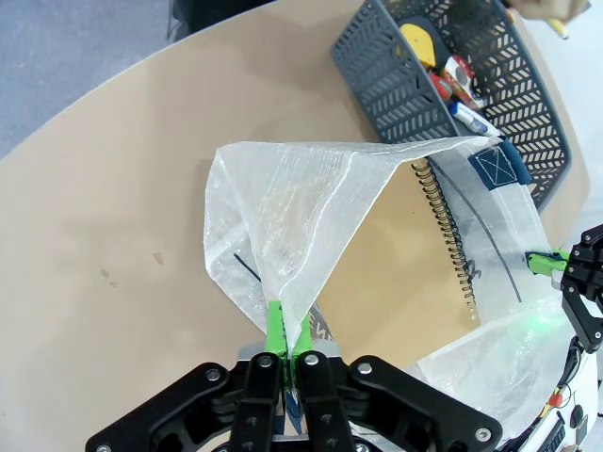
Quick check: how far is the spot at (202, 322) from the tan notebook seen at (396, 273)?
20.1 centimeters

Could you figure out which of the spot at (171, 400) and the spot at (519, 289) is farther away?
the spot at (519, 289)

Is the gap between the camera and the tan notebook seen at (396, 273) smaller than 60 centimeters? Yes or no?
yes

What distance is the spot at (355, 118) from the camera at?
39.7 centimeters

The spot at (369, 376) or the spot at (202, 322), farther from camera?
the spot at (202, 322)

